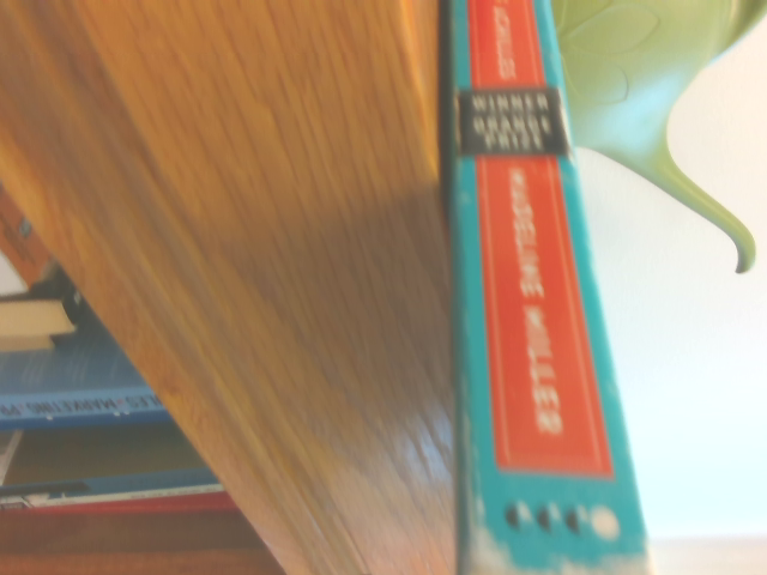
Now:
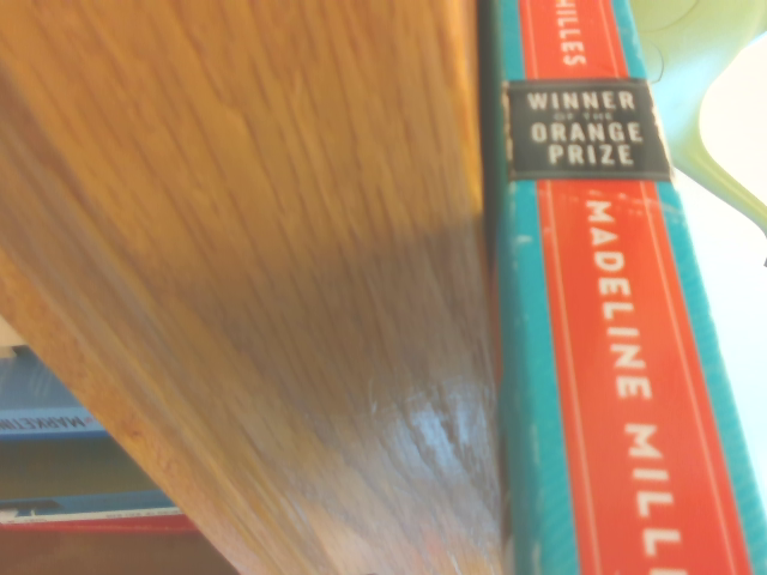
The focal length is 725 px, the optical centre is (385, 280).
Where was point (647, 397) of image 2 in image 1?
[538, 287]
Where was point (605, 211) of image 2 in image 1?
[521, 176]
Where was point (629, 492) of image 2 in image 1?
[521, 339]
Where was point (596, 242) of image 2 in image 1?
[513, 196]
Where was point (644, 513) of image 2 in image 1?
[529, 349]
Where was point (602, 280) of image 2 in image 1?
[515, 220]
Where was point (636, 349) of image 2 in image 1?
[534, 260]
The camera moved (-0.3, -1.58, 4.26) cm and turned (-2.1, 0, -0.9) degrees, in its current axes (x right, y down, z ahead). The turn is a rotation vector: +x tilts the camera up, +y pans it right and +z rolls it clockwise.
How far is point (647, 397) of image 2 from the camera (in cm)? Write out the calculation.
Match in image 1: (538, 287)
Lens distortion: small
Without the rotation = (538, 287) rotated by (2.1, 0, 0.9) degrees = (538, 263)
Disparity in y = 263 - 397 = -134 px
Pixels from centre = 263 - 280 = -17 px
Depth = (focal length * move down - pixels from centre * move ahead) / disparity = (725 * (-1.58) - (-17) * 4.26) / (-134) = (-1145.5 - (-72.42)) / (-134) = -1073.08 / (-134) = 8.0 cm
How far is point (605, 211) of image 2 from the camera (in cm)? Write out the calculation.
Match in image 1: (521, 176)
Lens distortion: small
Without the rotation = (521, 176) rotated by (2.1, 0, 0.9) degrees = (524, 151)
Disparity in x = 524 - 605 = -81 px
Pixels from centre = 524 - 385 = 139 px
Depth = (focal length * move right - pixels from centre * move ahead) / disparity = (725 * (-0.3) - 139 * 4.26) / (-81) = (-217.5 - 592.14) / (-81) = -809.64 / (-81) = 10.0 cm
